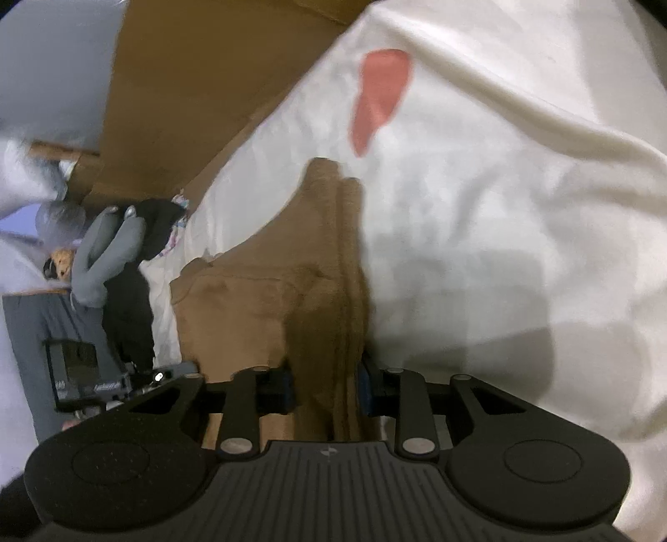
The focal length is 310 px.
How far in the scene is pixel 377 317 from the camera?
0.137m

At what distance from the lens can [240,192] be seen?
0.307 m

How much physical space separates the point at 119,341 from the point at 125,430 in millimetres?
727

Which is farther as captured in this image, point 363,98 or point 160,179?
point 160,179

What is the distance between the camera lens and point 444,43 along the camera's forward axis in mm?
105

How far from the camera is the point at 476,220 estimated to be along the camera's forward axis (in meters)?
0.104

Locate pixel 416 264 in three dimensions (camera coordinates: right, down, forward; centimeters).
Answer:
(3.4, -0.9, 12.7)

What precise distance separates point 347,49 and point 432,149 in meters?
0.128

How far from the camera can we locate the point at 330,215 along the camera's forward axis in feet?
0.501

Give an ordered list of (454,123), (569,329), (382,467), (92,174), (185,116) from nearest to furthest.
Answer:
(382,467), (569,329), (454,123), (185,116), (92,174)

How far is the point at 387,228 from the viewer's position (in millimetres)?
142

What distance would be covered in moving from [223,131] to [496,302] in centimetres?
45.5

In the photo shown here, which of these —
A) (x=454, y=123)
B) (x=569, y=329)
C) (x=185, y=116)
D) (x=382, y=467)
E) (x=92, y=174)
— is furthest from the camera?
(x=92, y=174)

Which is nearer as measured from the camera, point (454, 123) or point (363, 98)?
point (454, 123)

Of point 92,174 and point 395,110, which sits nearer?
point 395,110

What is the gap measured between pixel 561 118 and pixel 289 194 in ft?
0.630

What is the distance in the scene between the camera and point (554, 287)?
0.258 ft

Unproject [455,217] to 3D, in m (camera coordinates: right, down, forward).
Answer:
(0.046, -0.027, 0.111)

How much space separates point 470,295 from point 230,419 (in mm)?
89

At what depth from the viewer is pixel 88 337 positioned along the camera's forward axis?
57.7 centimetres

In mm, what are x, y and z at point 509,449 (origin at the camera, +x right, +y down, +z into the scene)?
(37, 35, 51)

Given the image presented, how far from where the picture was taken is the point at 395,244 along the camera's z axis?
0.448 ft

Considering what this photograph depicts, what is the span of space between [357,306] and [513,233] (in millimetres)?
73
